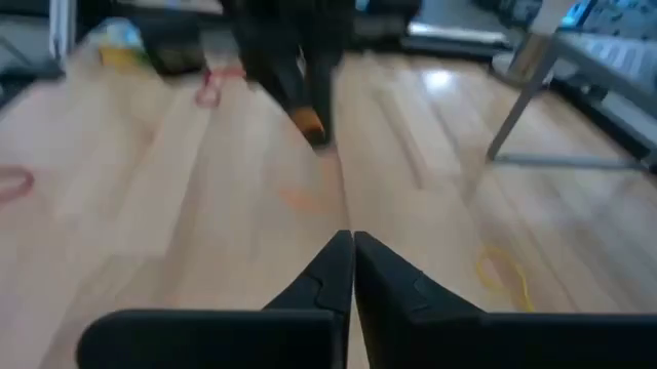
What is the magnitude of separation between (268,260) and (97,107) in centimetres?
27.1

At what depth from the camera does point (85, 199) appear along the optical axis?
0.262 meters

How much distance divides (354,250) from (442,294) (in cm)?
2.8

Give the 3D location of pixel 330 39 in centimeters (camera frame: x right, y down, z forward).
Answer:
(0.3, -9.2, 20.7)

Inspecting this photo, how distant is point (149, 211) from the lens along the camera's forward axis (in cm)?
26.1

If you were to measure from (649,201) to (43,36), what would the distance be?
76.9cm

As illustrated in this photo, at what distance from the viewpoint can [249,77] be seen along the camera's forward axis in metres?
0.226

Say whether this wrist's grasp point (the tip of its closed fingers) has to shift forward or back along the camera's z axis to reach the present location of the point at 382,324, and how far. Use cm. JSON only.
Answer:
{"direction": "back", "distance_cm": 3.8}

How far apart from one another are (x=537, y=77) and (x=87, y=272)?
1.315 feet

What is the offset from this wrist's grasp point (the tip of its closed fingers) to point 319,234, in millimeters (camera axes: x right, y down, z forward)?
(-15, 19, 157)

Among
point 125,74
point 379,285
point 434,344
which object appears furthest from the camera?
point 125,74

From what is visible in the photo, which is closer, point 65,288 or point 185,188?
point 65,288

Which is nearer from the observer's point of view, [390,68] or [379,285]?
[379,285]

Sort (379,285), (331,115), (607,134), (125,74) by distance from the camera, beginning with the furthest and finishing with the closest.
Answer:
(607,134) → (125,74) → (331,115) → (379,285)

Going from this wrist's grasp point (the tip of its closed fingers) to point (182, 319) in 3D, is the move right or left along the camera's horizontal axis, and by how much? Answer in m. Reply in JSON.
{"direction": "left", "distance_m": 0.026}

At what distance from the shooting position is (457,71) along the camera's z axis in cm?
55.7

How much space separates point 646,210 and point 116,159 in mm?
529

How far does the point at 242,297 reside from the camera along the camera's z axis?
0.219 meters

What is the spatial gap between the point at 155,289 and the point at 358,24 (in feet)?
0.736

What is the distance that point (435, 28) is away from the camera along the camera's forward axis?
64.5 cm

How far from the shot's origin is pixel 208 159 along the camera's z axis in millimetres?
315

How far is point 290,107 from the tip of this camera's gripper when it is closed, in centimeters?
12.1

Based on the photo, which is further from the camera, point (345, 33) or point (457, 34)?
point (457, 34)

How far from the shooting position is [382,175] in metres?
0.330

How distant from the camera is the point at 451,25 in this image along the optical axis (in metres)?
0.674

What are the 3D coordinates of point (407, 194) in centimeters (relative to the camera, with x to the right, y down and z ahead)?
(7.7, 0.7, 31.5)

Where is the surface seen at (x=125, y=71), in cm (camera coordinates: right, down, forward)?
(-25.1, -14.5, 41.4)
